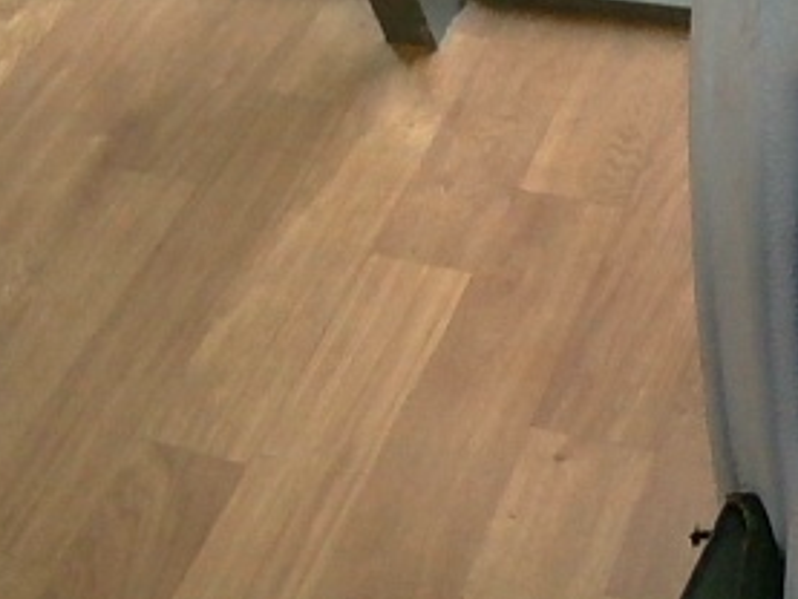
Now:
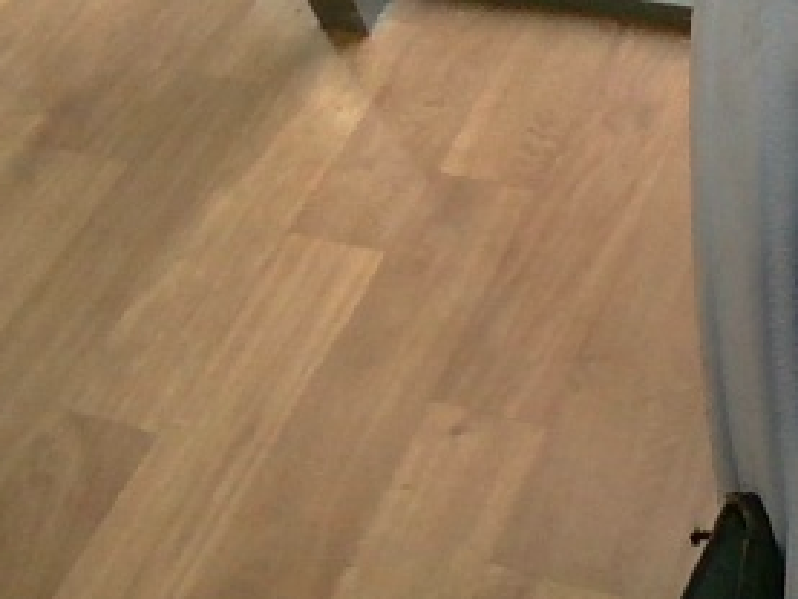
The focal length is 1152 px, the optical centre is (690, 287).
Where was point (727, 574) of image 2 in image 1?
on the gripper
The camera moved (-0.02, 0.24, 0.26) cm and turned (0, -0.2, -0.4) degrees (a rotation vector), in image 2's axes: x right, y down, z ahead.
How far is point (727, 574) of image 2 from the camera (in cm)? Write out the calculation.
Same point in image 1: it moves with the camera, so can't triangulate
Estimated depth ≈ 7.6 cm
